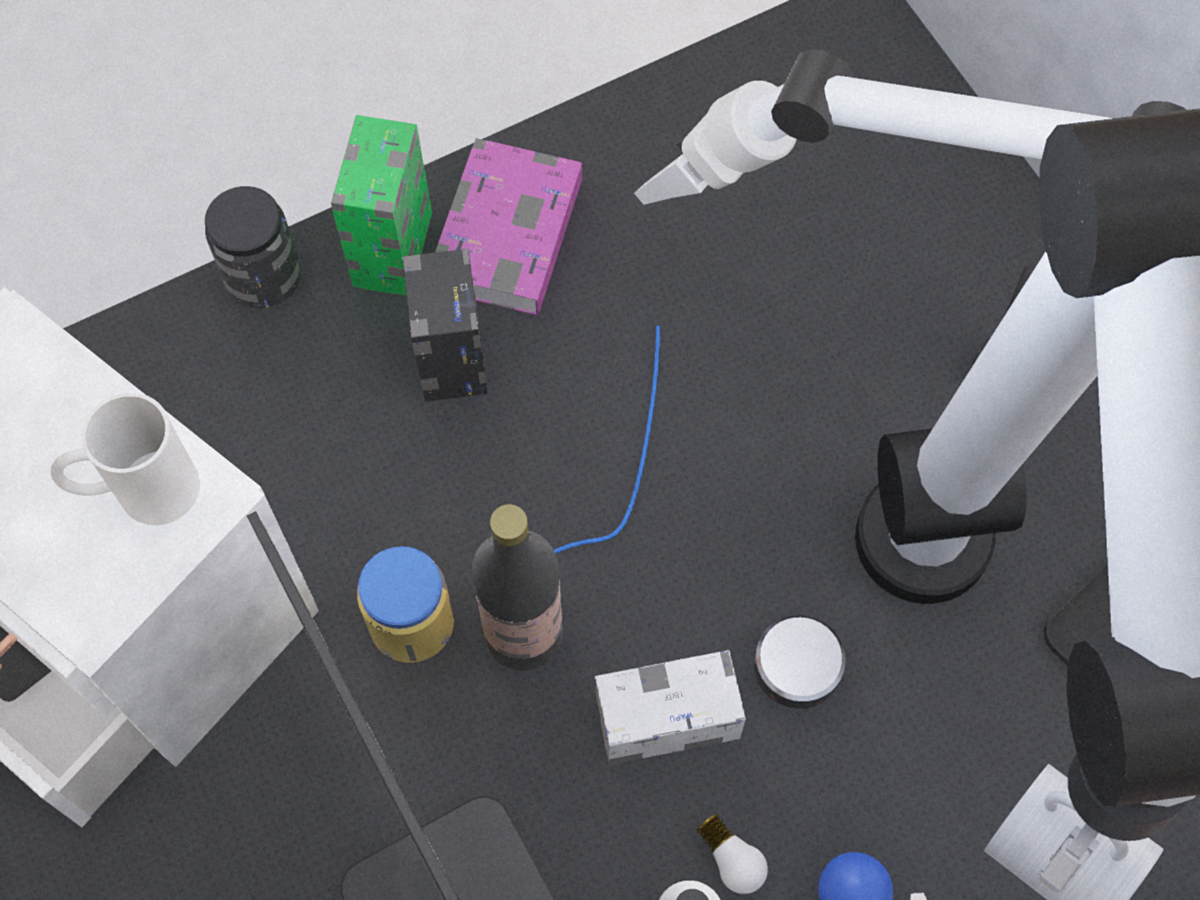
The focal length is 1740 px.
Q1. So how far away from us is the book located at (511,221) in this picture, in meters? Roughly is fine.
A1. 1.8

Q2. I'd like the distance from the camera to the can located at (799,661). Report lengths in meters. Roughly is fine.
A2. 1.7

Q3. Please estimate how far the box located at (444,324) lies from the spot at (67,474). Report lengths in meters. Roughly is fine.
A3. 0.4

